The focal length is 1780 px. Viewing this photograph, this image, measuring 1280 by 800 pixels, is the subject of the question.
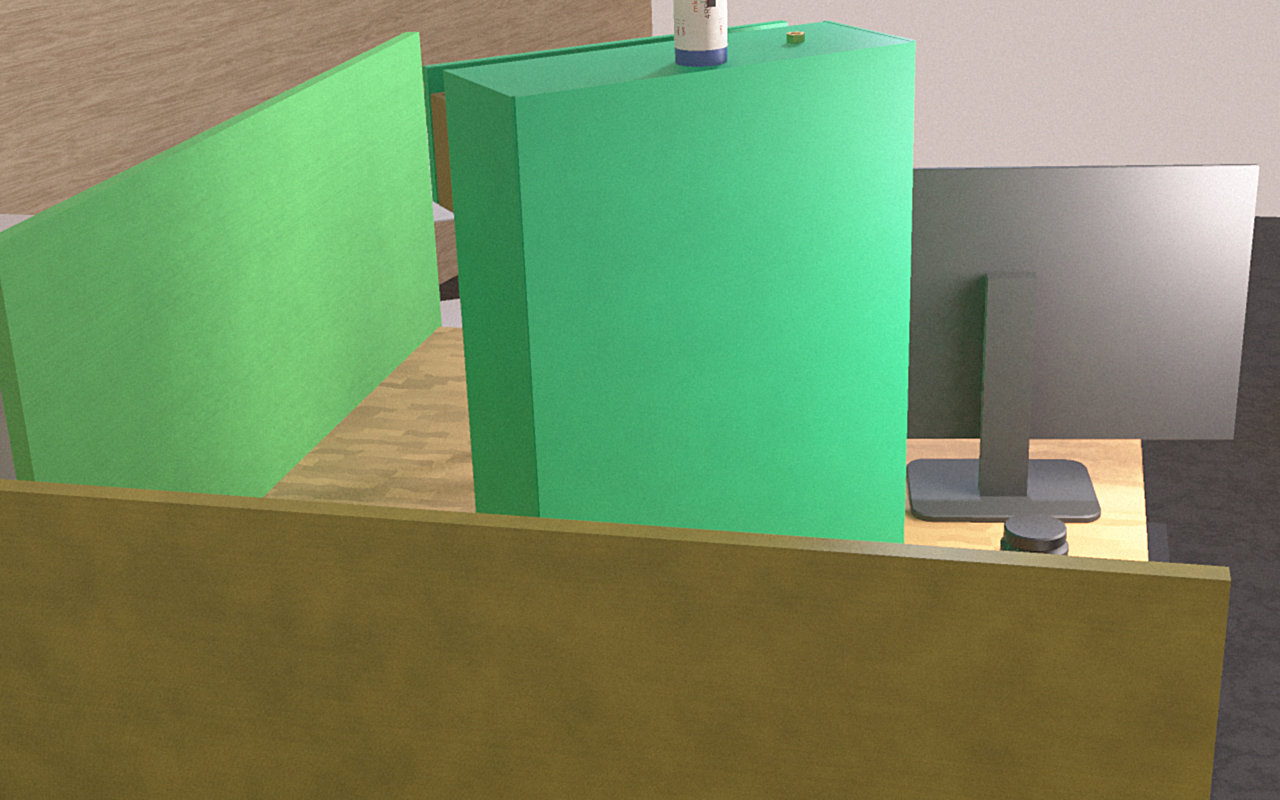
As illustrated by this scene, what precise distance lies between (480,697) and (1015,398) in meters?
0.943

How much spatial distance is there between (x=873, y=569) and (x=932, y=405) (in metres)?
0.909

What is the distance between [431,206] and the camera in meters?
2.734

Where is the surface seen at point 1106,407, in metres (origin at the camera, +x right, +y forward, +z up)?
(0.547, 2.086, -0.009)

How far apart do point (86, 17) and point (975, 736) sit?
11.174ft

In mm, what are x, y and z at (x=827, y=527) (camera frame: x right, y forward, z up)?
(195, 1854, -133)

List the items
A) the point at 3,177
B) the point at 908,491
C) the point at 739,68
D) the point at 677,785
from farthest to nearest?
the point at 3,177 > the point at 908,491 > the point at 739,68 > the point at 677,785

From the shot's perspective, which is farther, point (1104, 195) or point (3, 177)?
point (3, 177)

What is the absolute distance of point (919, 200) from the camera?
6.615 ft

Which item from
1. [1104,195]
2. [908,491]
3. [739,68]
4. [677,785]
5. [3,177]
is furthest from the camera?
[3,177]

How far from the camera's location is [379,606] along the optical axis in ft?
4.356

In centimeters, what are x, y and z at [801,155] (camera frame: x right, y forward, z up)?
(15.4, 169.6, 23.3)

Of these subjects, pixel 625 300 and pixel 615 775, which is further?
pixel 625 300

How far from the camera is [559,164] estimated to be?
1.575m

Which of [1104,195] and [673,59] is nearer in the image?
[673,59]

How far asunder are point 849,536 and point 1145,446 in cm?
253.1

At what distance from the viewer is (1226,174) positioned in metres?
1.974

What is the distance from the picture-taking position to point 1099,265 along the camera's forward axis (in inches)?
79.70

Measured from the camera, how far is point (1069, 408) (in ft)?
6.858

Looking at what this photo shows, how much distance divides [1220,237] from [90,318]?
4.027 feet

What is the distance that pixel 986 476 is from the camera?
2.103 metres

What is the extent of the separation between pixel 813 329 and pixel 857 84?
243 millimetres

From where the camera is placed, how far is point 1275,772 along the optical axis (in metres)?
2.929
